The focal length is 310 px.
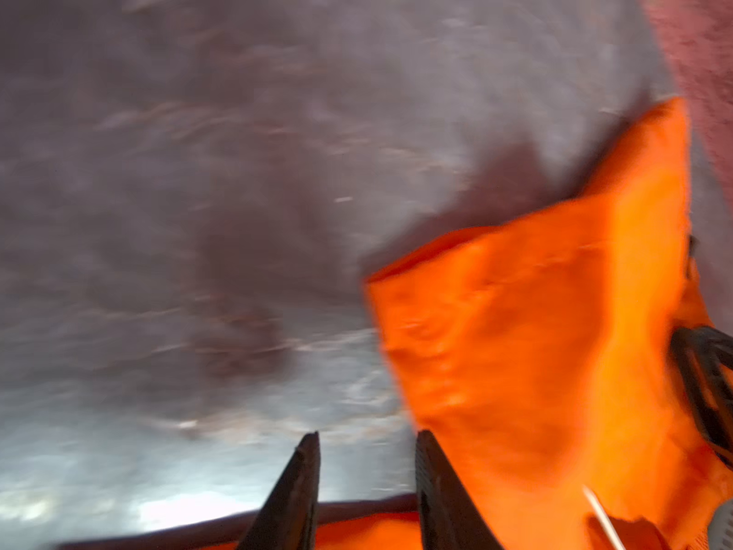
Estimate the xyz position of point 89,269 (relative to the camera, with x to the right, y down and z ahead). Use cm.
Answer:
(-7.6, -0.1, 8.6)

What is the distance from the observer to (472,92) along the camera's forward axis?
14.3 cm

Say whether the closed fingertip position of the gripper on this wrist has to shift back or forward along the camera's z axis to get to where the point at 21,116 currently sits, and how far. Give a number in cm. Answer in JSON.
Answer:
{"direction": "back", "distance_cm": 1.8}

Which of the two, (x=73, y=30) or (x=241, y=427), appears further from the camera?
(x=241, y=427)

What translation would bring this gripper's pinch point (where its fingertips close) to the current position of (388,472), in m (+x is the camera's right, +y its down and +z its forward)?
(0.010, 0.034, 0.047)

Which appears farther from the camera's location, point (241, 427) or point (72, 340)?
point (241, 427)

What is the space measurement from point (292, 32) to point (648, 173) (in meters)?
0.209

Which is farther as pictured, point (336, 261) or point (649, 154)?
point (649, 154)

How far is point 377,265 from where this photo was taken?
0.128m

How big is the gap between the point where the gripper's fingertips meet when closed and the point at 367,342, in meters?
0.042

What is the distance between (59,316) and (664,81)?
1.197 feet

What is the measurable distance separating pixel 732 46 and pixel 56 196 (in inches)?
15.93

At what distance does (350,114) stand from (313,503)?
119mm

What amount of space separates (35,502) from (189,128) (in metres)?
0.106

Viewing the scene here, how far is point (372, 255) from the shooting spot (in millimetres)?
126

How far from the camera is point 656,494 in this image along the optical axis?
274mm

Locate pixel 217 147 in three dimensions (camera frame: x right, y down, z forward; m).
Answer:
(-0.047, -0.037, 0.097)

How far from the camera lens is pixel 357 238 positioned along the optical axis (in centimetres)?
12.2

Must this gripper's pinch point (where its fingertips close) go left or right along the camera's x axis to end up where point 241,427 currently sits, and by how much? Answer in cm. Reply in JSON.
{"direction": "left", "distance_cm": 4.3}

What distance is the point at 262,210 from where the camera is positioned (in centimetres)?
10.5

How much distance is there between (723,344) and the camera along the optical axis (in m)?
0.219

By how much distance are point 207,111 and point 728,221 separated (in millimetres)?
479

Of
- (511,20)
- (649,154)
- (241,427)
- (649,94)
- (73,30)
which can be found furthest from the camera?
(649,94)

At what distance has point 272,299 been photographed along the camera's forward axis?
0.109 metres

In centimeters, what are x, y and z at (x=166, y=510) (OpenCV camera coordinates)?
(-6.4, 7.1, 10.0)

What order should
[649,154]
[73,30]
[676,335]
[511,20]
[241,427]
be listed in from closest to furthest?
[73,30] → [241,427] → [511,20] → [649,154] → [676,335]

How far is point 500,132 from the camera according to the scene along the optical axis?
15.3 cm
